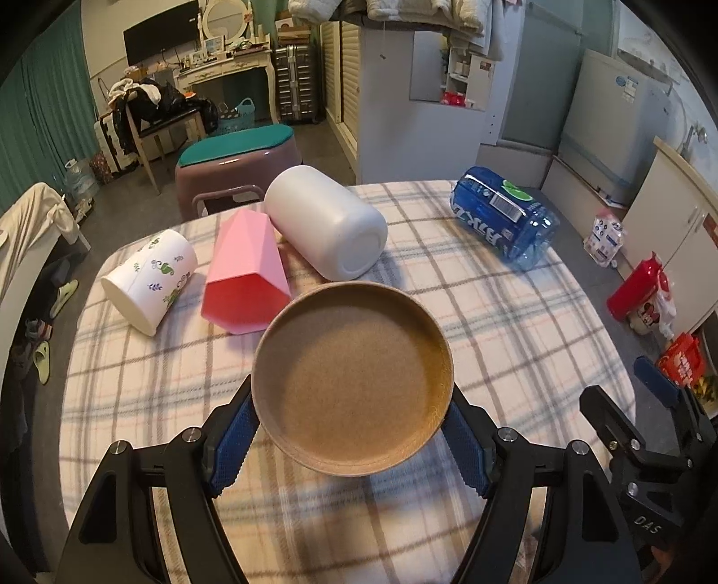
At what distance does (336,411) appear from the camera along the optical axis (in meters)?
0.101

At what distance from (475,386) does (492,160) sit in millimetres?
1460

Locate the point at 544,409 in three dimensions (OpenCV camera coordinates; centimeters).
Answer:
(15.2, 7.9, 16.4)

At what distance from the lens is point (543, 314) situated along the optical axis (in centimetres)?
21.5

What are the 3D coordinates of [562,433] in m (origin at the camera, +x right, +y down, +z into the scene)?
(0.167, 0.098, 0.151)

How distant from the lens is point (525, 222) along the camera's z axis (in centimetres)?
20.5

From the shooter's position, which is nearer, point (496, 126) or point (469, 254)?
point (469, 254)

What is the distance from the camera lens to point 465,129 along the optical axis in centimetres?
99.2

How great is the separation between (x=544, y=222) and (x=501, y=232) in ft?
0.149

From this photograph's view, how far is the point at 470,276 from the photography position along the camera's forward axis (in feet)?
0.788

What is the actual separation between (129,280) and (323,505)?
21.2 centimetres

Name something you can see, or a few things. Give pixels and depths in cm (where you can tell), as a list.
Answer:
- brown paper cup [352,382]: 10.4 cm
- plaid tablecloth [516,324]: 21.0 cm
- pink faceted cup [245,279]: 16.7 cm
- white patterned cup [151,281]: 18.0 cm
- blue water bottle [505,223]

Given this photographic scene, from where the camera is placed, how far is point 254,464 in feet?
0.497

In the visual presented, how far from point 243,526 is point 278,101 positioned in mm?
2314

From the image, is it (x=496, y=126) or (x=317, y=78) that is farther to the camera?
(x=317, y=78)

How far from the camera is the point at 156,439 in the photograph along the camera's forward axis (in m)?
0.154

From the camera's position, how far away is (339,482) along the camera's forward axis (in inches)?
5.78

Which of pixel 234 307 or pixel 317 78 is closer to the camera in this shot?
pixel 234 307
